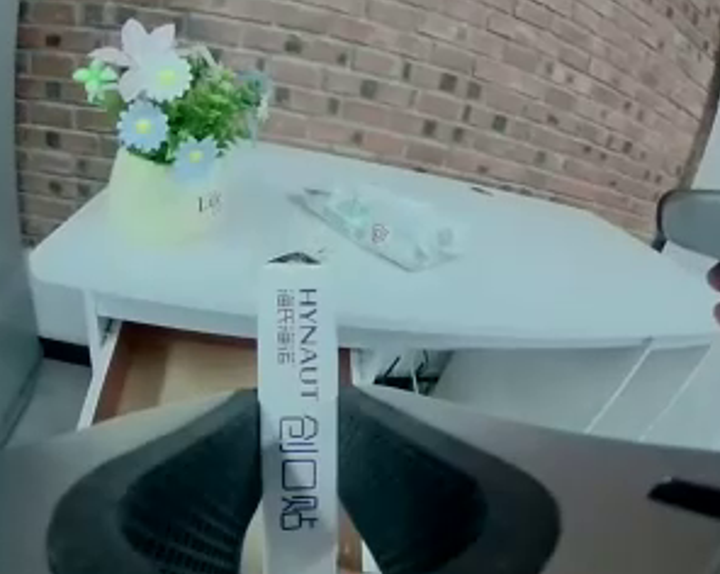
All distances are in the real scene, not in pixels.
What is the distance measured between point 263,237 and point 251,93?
14.9cm

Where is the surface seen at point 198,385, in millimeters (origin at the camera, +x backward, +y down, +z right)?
(-476, 143, -217)

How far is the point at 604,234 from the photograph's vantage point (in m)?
0.884

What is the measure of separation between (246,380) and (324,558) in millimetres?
426

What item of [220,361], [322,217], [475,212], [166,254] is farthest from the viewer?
[475,212]

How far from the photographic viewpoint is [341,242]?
413 millimetres

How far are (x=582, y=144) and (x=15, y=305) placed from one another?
1631 millimetres

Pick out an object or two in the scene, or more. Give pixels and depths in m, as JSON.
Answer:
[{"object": "slim white carton", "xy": [288, 404], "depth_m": 0.101}]

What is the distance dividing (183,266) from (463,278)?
297 mm

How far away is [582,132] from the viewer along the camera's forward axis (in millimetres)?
970

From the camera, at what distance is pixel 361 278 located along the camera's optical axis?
354mm

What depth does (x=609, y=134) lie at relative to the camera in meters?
1.004

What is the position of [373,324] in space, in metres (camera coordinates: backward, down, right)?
(-0.315, 0.032, 0.011)

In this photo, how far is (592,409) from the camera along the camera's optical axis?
0.688m

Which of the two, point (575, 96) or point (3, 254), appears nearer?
point (3, 254)

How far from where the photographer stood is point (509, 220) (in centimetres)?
72.3

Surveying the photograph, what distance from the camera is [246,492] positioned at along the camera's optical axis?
0.098 metres

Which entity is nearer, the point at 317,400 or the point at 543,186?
the point at 317,400
